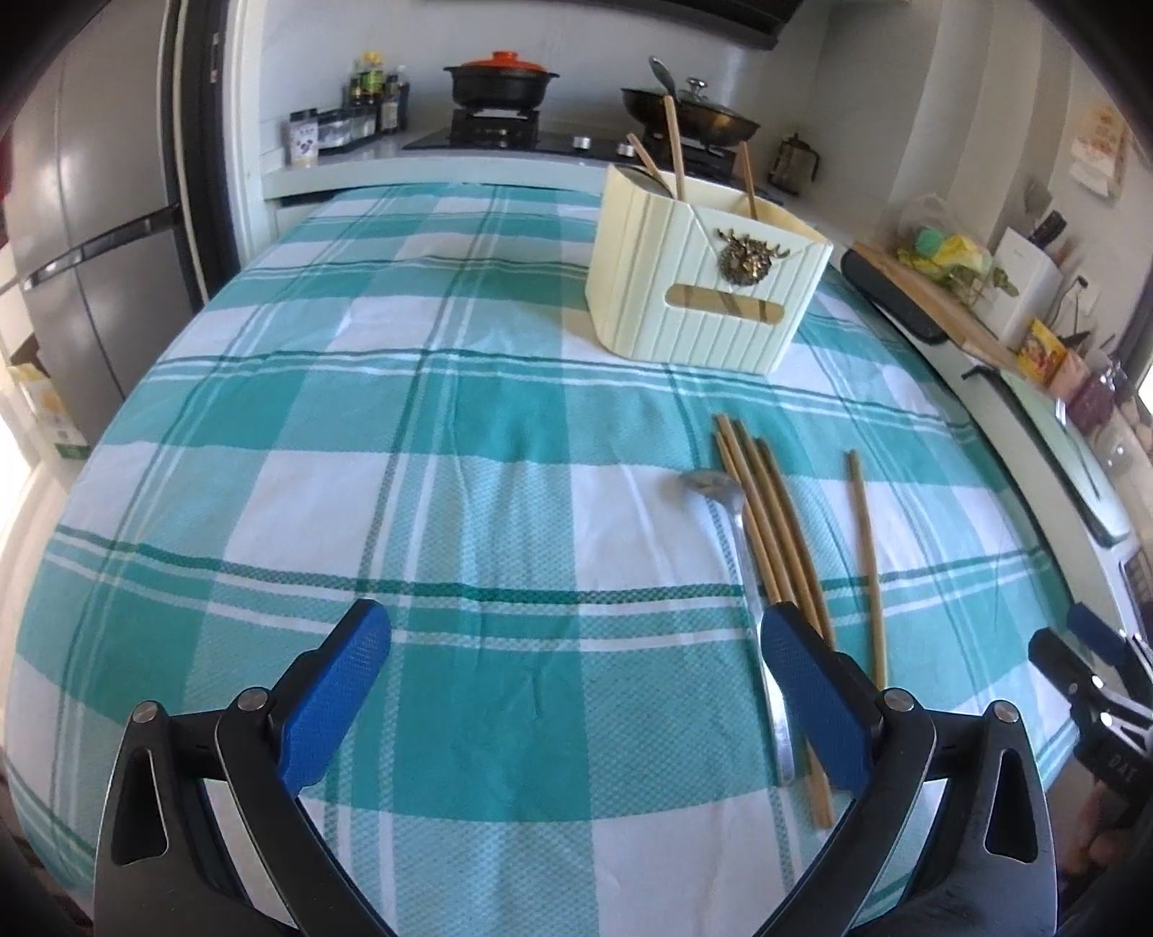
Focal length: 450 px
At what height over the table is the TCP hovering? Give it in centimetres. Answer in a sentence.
The fingertips are 5.7 centimeters off the table.
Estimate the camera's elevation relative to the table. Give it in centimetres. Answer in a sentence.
The camera is 17.7 centimeters above the table.
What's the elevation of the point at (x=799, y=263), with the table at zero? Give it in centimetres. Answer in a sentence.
Relative to the table, the height of the point at (x=799, y=263) is 10.2 centimeters.
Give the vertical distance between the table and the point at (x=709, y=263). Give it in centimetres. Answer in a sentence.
The point at (x=709, y=263) is 8.5 centimeters above the table.
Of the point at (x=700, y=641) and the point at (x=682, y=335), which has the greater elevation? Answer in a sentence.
The one that's higher is the point at (x=682, y=335).
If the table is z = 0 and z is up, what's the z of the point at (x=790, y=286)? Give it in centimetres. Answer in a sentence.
Measured up from the table, the point at (x=790, y=286) is at 8.2 centimeters.
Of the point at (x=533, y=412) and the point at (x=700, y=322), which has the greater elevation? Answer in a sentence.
The one that's higher is the point at (x=700, y=322).
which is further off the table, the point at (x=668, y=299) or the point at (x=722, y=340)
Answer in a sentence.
Of the point at (x=668, y=299) and the point at (x=722, y=340), the point at (x=668, y=299) is higher.
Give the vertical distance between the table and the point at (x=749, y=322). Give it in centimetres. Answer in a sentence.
Measured up from the table, the point at (x=749, y=322) is at 4.5 centimeters.
